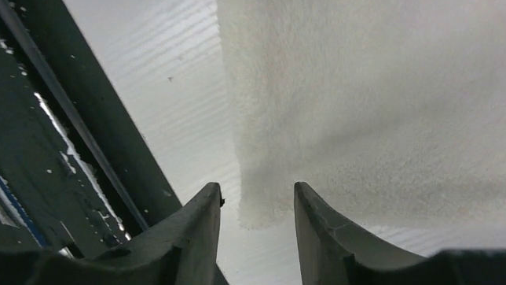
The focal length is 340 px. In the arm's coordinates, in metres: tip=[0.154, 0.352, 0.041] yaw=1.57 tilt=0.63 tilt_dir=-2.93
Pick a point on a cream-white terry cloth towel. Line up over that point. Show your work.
Cream-white terry cloth towel: pixel (410, 65)
Spot straight below the gripper: (268, 161)
Error right in the image: about 0.068 m
Error up in the image: about 0.052 m
Image right, in the arm's axes = (cos(yaw), sin(yaw)) = (cos(1.57), sin(1.57)) = (0.001, 1.000)
Image up, in the arm's axes = (-sin(yaw), cos(yaw)) = (-1.000, 0.001)
Move = error right * image right + error up * image up = 0.068 * (0.001, 1.000) + 0.052 * (-1.000, 0.001) = (-0.052, 0.068) m
Target = tip + move = (0.154, 0.352) + (-0.052, 0.068) = (0.102, 0.420) m
Distance to move = sqrt((-0.052)^2 + 0.068^2) = 0.086 m
Lined up before moving (within 0.02 m)? 0.086 >= 0.02, so no
